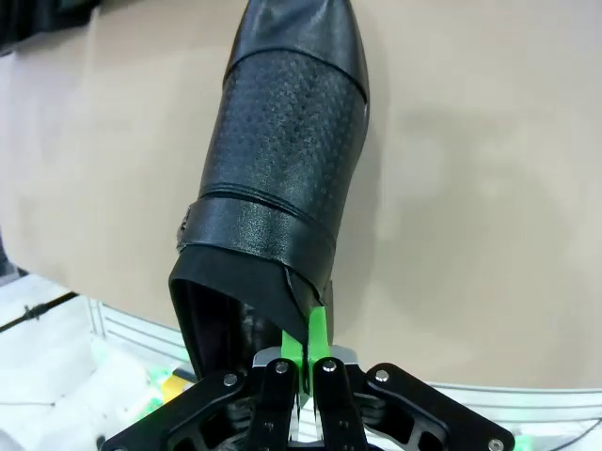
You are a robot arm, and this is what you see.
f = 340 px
**Let me know whether the shoe at (x=282, y=160) is farther from the camera than 240 millimetres.**
no

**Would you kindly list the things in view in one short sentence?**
There is a black shoe, a black gripper with green fingertips, a beige tabletop, and part of another black item at the top left.

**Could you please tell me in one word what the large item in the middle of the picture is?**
Shoe

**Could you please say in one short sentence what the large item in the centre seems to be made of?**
It seems to be made of leather or a leather-like material.

**I'd like the distance from the camera to the spot at pixel (x=88, y=177).**
338 millimetres

